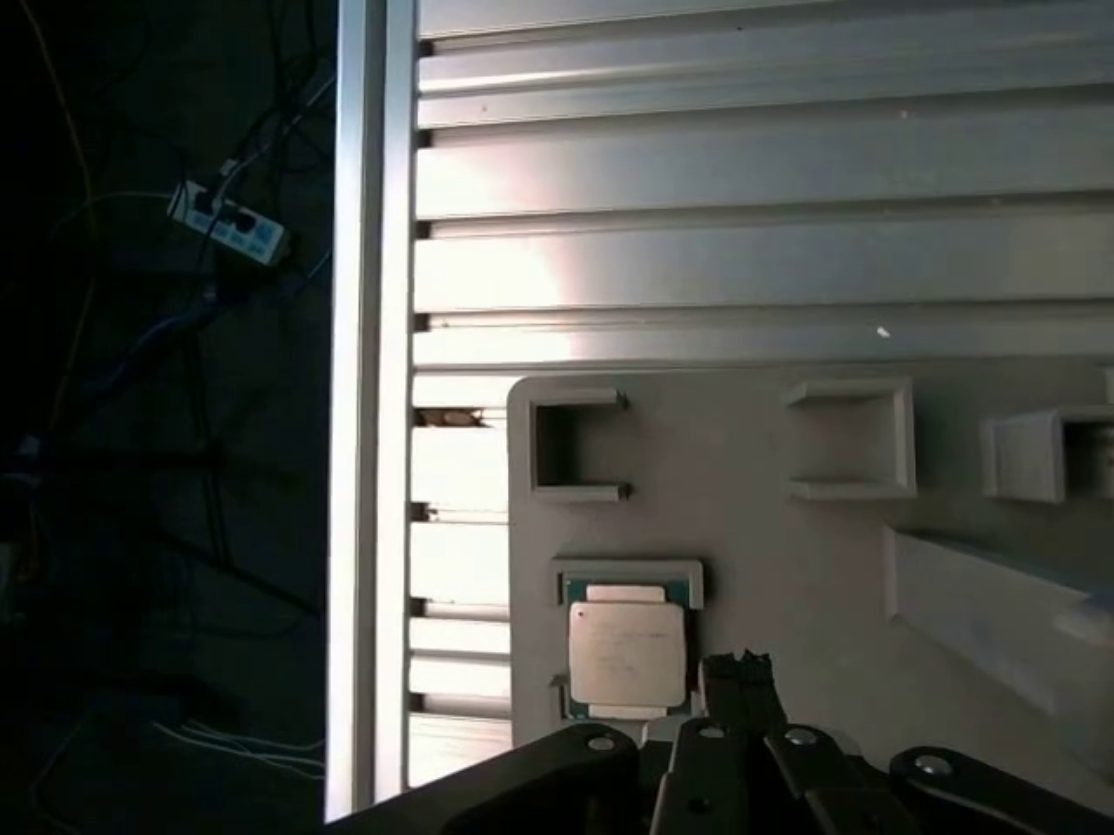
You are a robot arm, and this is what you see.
Would you say the pale silver square cpu located at (624, 644) is wider than 0.06 metres? Answer: no
